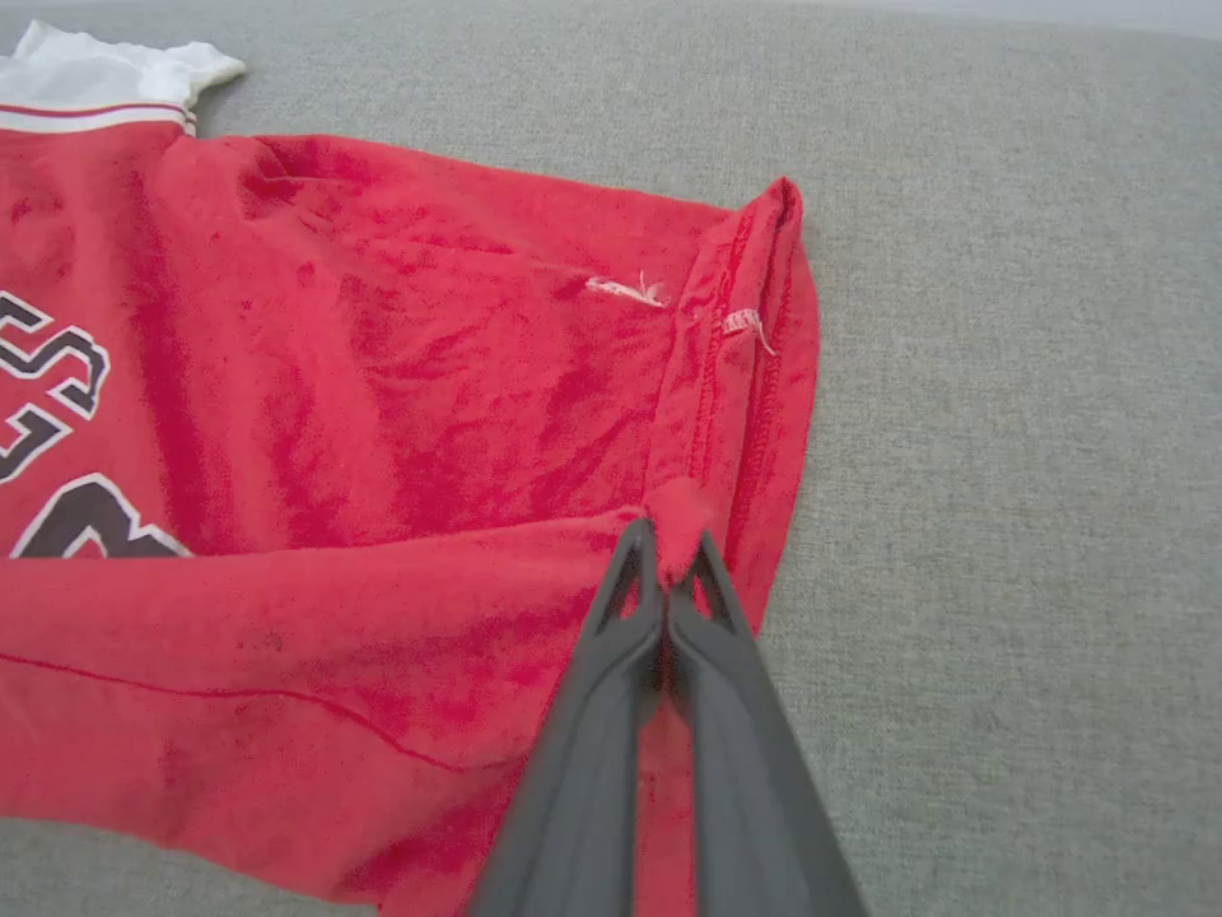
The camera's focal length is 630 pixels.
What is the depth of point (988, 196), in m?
0.231
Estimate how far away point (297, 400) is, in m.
0.187
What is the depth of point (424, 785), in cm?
13.9
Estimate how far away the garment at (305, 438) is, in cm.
18.8
